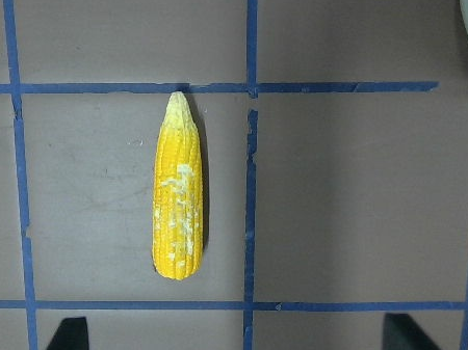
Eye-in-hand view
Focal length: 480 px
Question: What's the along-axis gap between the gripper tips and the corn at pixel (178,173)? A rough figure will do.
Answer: approximately 30 cm

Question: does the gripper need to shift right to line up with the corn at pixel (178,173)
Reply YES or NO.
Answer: NO

